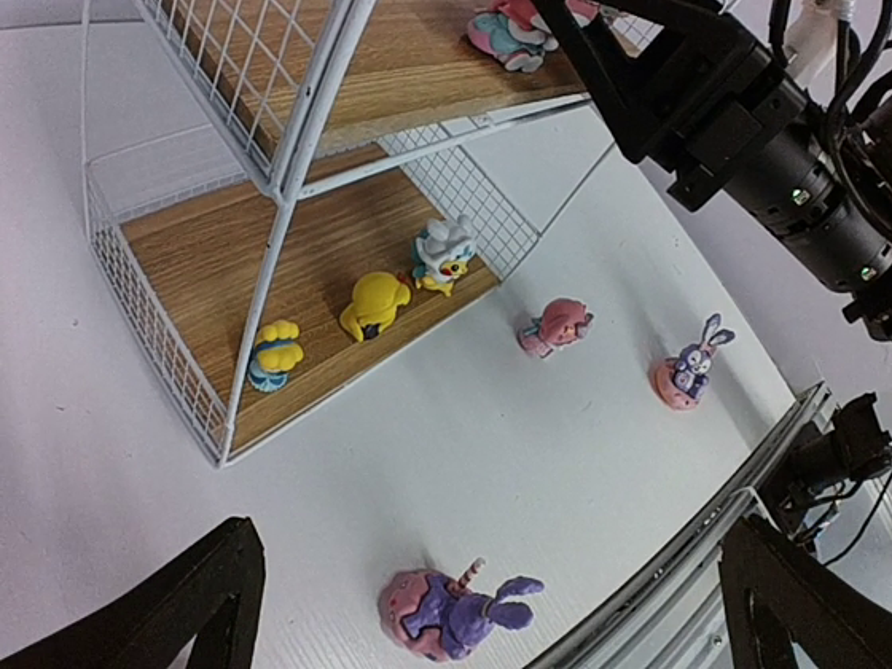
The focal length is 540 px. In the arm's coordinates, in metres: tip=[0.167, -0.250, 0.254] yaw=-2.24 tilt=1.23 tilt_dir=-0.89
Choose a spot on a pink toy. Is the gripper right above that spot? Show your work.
Pink toy: pixel (434, 614)
Where the gripper would land: (269, 614)
Error right in the picture ≈ 0.090 m
Error up in the picture ≈ 0.013 m
Picture right, in the arm's axes = (cos(yaw), sin(yaw)) = (cos(-2.24), sin(-2.24)) = (-0.620, -0.784)
Picture up, in the arm's axes = (-sin(yaw), cos(yaw)) = (0.784, -0.620)
Move = error right × picture right + error up × picture up = 0.090 × (-0.620, -0.784) + 0.013 × (0.784, -0.620) = (-0.046, -0.079) m
Goal = tip + move = (0.167, -0.250) + (-0.046, -0.079) = (0.121, -0.329) m
Length of the move = √((-0.046)² + (-0.079)²) = 0.091 m
Lined up (within 0.02 m)? 0.091 ≥ 0.02, so no
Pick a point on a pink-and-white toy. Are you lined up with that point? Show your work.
Pink-and-white toy: pixel (512, 32)
Where the gripper would land: (269, 614)
Error right in the picture ≈ -0.003 m
Error up in the picture ≈ 0.191 m
Picture right, in the arm's axes = (cos(yaw), sin(yaw)) = (cos(-2.24), sin(-2.24)) = (-0.620, -0.784)
Picture up, in the arm's axes = (-sin(yaw), cos(yaw)) = (0.784, -0.620)
Move = error right × picture right + error up × picture up = -0.003 × (-0.620, -0.784) + 0.191 × (0.784, -0.620) = (0.152, -0.116) m
Goal = tip + move = (0.167, -0.250) + (0.152, -0.116) = (0.319, -0.366) m
Length of the move = √(0.152² + (-0.116)²) = 0.191 m
Lined up (within 0.02 m)? 0.191 ≥ 0.02, so no
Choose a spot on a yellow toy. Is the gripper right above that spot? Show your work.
Yellow toy: pixel (379, 295)
Where the gripper would land: (269, 614)
Error right in the picture ≈ 0.022 m
Error up in the picture ≈ 0.206 m
Picture right, in the arm's axes = (cos(yaw), sin(yaw)) = (cos(-2.24), sin(-2.24)) = (-0.620, -0.784)
Picture up, in the arm's axes = (-sin(yaw), cos(yaw)) = (0.784, -0.620)
Move = error right × picture right + error up × picture up = 0.022 × (-0.620, -0.784) + 0.206 × (0.784, -0.620) = (0.148, -0.145) m
Goal = tip + move = (0.167, -0.250) + (0.148, -0.145) = (0.315, -0.395) m
Length of the move = √(0.148² + (-0.145)²) = 0.207 m
Lined up (within 0.02 m)? 0.207 ≥ 0.02, so no
